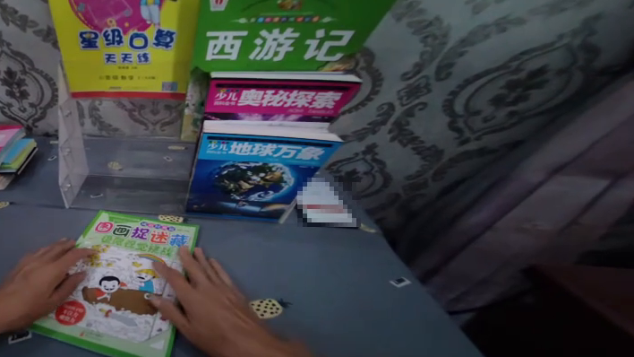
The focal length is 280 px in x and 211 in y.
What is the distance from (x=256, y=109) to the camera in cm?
36.7

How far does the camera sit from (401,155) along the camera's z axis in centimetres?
96.8

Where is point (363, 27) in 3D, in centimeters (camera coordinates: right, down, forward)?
(3.9, -19.4, 36.2)

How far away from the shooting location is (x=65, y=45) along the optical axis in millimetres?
279

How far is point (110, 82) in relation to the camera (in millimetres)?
343

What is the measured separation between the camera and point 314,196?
2.058 ft

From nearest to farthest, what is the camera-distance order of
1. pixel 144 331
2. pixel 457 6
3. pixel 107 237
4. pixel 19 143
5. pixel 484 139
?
pixel 144 331, pixel 107 237, pixel 19 143, pixel 457 6, pixel 484 139

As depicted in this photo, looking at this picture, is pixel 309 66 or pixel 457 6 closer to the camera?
pixel 309 66

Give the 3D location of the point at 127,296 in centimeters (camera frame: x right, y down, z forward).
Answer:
(-18.3, 18.5, 27.9)

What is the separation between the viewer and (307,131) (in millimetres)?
391

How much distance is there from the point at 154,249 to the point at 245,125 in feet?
0.810

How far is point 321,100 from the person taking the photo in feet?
1.255

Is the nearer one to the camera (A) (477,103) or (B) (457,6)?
(B) (457,6)

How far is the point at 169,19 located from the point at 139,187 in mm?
324

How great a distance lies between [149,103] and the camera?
597 mm

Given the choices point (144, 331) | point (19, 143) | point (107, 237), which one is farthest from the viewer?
point (19, 143)

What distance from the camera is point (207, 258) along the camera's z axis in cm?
37.5

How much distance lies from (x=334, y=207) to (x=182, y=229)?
0.265 metres

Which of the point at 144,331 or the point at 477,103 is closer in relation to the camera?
the point at 144,331

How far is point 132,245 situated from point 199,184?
15.1 cm

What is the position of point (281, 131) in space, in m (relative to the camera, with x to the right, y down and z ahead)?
(-0.031, -0.074, 0.381)

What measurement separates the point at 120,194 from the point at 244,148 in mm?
243

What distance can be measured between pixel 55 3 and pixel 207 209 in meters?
0.422
